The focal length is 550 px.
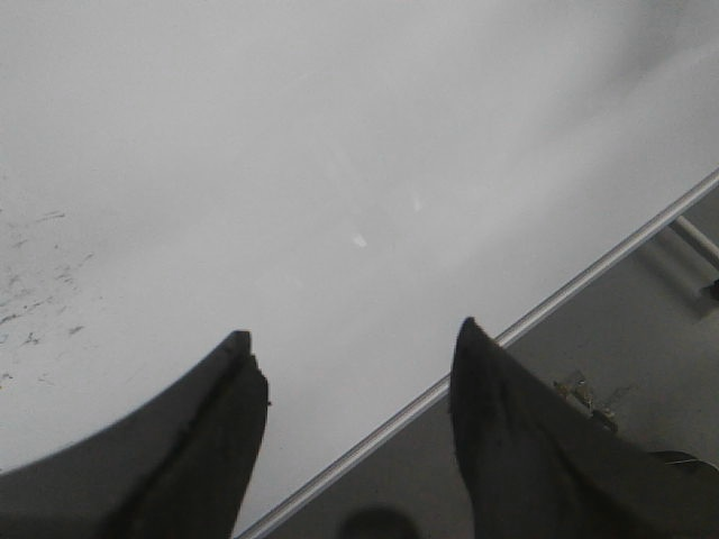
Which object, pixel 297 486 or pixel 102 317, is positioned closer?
pixel 102 317

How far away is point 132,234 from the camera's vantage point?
282mm

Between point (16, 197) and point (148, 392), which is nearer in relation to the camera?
point (16, 197)

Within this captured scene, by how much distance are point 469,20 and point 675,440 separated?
104.8 centimetres

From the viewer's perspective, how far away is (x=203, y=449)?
0.274ft

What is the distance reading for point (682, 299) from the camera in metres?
1.18

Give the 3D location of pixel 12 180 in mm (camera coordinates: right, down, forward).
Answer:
(-155, -29, 247)

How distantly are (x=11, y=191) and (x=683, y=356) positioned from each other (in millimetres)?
1228

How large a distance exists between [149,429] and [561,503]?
0.06 m

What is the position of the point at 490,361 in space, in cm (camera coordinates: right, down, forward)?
(2.4, 2.2, 10.3)

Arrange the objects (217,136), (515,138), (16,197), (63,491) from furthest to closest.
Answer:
(515,138) → (217,136) → (16,197) → (63,491)

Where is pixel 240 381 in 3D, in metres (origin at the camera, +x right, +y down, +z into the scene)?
(-0.022, 0.025, 0.102)

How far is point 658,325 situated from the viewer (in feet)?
3.82

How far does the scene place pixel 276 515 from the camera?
41.3 cm

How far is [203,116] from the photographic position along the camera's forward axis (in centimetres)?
27.5

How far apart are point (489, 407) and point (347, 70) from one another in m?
0.24

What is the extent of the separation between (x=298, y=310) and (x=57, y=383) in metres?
0.14

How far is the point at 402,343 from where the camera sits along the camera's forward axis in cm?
40.8

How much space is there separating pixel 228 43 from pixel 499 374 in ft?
0.74

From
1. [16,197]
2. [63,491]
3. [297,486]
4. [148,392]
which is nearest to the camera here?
[63,491]

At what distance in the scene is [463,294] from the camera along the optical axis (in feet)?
1.37

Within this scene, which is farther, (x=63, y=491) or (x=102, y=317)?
(x=102, y=317)

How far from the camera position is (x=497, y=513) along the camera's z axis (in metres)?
0.09
